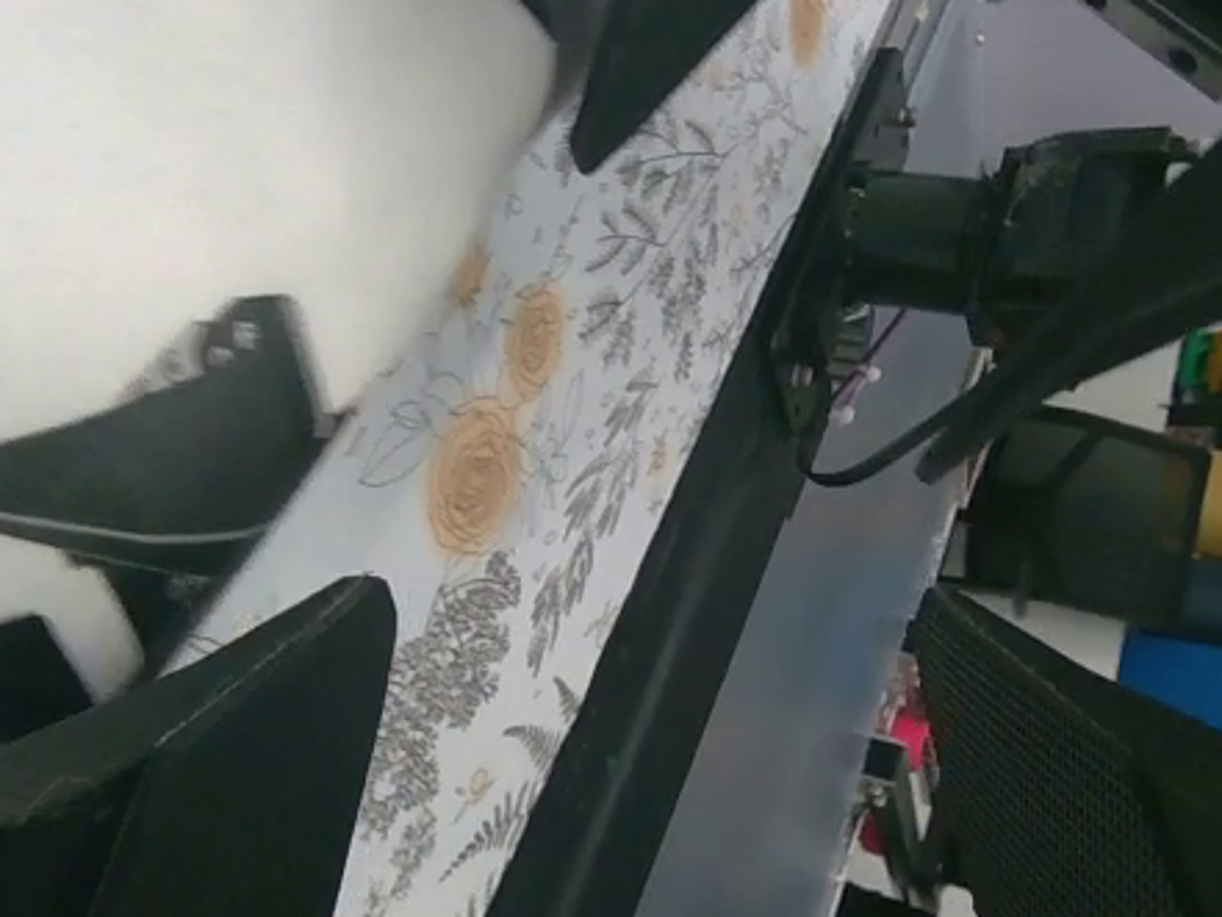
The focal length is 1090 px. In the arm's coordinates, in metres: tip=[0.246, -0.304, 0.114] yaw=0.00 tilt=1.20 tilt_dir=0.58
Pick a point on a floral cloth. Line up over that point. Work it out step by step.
Floral cloth: at (500, 475)
Spot straight below the gripper: (146, 493)
Error right in the image ≈ 0.108 m
Error up in the image ≈ -0.031 m
Image right, in the arm's axes = (cos(yaw), sin(yaw)) = (cos(0.00), sin(0.00)) = (1.000, 0.000)
Image up, in the arm's axes = (-sin(yaw), cos(yaw)) = (0.000, 1.000)
Move = error right * image right + error up * image up = 0.108 * (1.000, 0.000) + (-0.031) * (0.000, 1.000) = (0.108, -0.031) m
Target = tip + move = (0.246, -0.304) + (0.108, -0.031) = (0.354, -0.335) m
Length of the move = sqrt(0.108^2 + (-0.031)^2) = 0.112 m
Lined up to begin with (within 0.02 m)? 0.112 >= 0.02, so no
